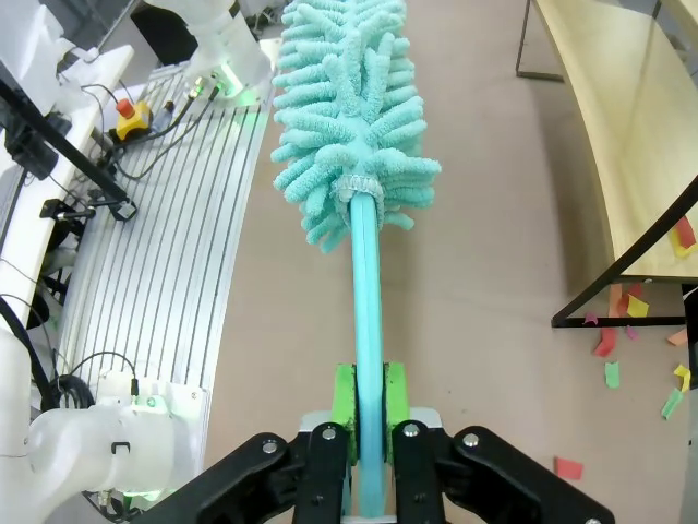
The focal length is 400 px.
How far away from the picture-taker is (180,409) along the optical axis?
0.577 metres

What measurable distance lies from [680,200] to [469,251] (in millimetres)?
292

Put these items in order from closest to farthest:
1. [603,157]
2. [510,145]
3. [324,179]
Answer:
[324,179] → [603,157] → [510,145]

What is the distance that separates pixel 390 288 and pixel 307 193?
296mm

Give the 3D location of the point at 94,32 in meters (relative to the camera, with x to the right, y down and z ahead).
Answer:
(-2.219, -2.099, 2.477)

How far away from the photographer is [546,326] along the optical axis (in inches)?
15.85

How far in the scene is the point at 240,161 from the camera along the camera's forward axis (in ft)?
2.439

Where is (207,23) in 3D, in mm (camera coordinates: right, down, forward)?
(-273, -486, 631)

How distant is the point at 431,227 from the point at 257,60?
1.939ft

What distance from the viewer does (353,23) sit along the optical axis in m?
0.179

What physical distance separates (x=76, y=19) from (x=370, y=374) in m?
3.884

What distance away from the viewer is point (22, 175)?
0.743 meters

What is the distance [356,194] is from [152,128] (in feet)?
2.848

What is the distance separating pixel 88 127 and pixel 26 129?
0.243 meters

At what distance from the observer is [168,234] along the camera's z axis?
71.2 centimetres

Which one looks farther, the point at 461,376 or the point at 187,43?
the point at 187,43

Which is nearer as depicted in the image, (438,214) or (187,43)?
(438,214)

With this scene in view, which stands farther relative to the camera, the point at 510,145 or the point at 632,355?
the point at 510,145

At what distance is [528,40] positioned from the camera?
55.7 cm

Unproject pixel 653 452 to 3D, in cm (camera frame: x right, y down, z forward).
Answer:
(35.8, 21.1, 32.2)

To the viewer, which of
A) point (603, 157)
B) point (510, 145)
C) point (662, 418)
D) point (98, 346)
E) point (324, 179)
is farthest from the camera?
point (98, 346)

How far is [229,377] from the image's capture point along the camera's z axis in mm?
448

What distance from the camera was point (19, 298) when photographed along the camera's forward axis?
1.989ft
